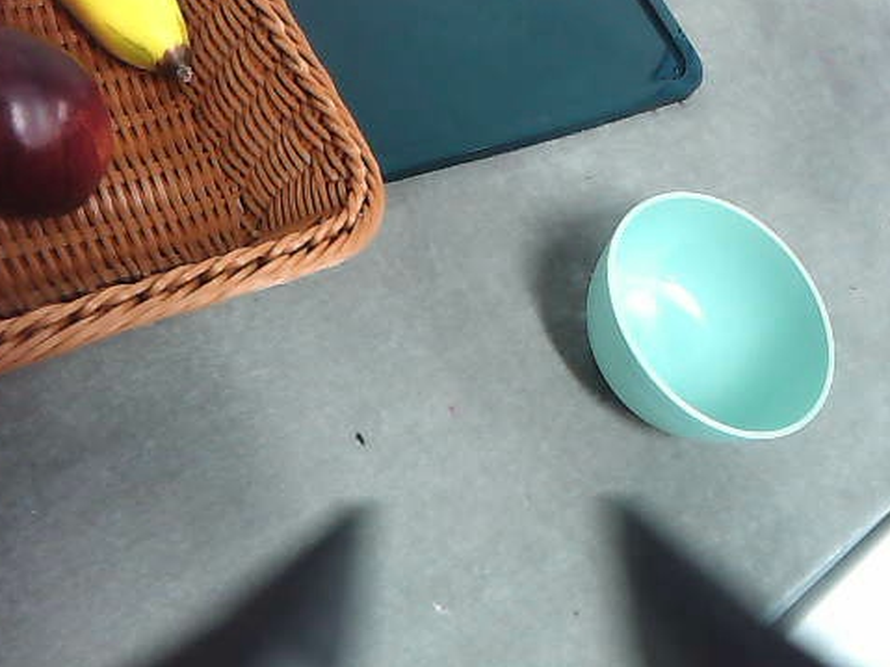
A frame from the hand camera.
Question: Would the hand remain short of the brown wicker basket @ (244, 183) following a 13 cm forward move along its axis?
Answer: Yes.

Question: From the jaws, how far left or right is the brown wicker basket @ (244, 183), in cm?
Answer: 10 cm left, approximately.

